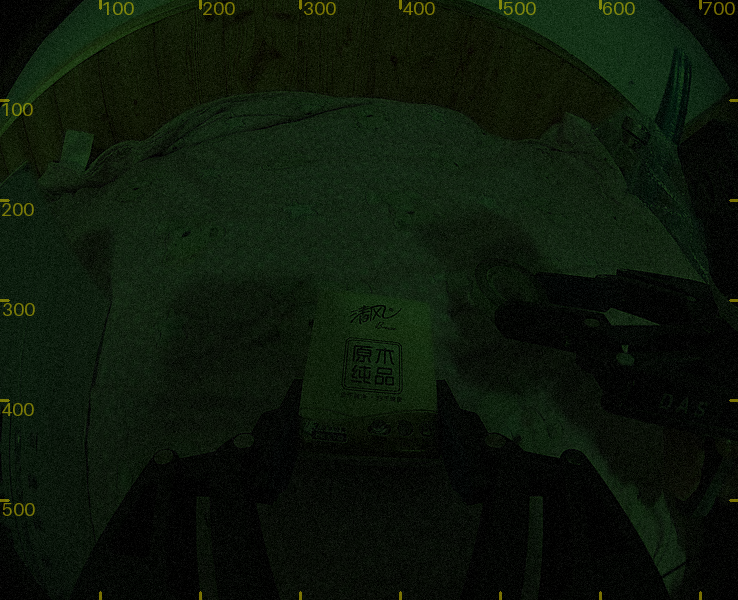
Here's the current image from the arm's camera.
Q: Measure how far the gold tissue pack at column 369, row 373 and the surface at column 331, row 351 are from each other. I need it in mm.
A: In the real scene, the gold tissue pack at column 369, row 373 and the surface at column 331, row 351 are separated by 17 millimetres, point to point.
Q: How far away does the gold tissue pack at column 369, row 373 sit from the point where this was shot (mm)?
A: Along the camera's viewing axis, the gold tissue pack at column 369, row 373 is 105 millimetres out.
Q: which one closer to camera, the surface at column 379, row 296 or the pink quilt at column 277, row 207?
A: Looking at the surface at column 379, row 296 and the pink quilt at column 277, row 207, what sits nearer the lens is the surface at column 379, row 296.
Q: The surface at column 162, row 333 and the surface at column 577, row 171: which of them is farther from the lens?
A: Comparing how far the surface at column 162, row 333 and the surface at column 577, row 171 are from the camera, the farther is the surface at column 577, row 171.
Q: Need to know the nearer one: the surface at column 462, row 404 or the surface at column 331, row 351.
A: Of the two, the surface at column 462, row 404 and the surface at column 331, row 351, the one nearest the camera is the surface at column 331, row 351.
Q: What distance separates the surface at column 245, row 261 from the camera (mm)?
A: From the lens, the surface at column 245, row 261 is about 172 millimetres away.
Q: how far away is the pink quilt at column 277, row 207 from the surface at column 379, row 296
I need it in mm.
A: The straight-line distance between the surface at column 379, row 296 and the pink quilt at column 277, row 207 is 133 millimetres.
